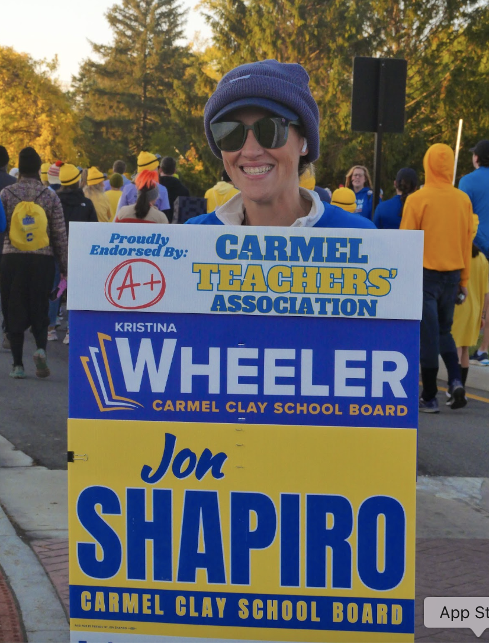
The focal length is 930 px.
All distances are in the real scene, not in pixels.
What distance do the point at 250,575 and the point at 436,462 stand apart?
4.22 metres

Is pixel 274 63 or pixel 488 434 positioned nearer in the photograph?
pixel 274 63

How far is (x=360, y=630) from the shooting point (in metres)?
2.02

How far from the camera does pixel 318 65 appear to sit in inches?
1586

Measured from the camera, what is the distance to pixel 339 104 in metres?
36.4

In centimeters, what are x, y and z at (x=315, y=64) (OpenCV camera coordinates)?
(306, -1117, 4044)

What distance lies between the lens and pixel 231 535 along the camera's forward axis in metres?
2.02

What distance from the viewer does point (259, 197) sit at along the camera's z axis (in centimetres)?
255

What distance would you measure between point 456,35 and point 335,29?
6541 mm

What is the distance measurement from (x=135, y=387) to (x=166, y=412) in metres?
0.09

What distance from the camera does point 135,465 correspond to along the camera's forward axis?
6.71 ft

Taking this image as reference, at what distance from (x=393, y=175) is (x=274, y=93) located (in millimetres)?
31942

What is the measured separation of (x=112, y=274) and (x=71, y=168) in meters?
8.56

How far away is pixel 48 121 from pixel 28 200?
44.3 metres

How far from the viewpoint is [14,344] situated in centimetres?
852

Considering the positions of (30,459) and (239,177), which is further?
(30,459)

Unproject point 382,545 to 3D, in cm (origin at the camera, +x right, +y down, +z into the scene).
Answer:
(30, 48, 201)

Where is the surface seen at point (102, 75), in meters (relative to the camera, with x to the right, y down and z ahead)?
(-11.29, -19.51, 74.06)

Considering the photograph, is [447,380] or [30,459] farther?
[447,380]

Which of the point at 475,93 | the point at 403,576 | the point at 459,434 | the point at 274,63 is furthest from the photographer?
the point at 475,93

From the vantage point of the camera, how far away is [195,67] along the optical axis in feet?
153

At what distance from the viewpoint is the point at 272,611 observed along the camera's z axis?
6.63ft

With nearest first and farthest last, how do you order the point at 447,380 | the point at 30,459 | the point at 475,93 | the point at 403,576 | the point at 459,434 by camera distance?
the point at 403,576 < the point at 30,459 < the point at 459,434 < the point at 447,380 < the point at 475,93
